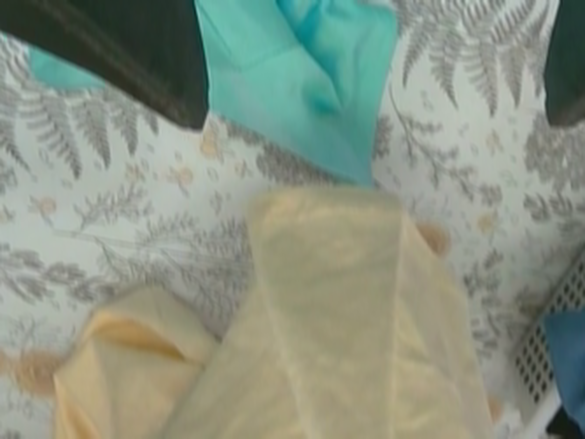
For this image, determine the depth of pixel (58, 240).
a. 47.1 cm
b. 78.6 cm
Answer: a
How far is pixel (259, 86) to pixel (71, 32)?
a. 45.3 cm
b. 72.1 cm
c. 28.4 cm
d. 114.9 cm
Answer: c
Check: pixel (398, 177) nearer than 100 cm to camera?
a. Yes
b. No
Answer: a
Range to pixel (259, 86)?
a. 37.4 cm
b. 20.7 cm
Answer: a
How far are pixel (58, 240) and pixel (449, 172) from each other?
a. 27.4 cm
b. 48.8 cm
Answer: a
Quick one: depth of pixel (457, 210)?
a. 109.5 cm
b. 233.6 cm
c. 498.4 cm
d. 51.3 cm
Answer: d
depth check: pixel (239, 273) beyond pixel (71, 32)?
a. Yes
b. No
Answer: a
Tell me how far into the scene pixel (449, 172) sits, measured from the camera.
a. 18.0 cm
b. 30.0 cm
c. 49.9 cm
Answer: c
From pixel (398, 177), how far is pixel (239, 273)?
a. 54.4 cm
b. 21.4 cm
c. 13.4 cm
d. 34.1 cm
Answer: c
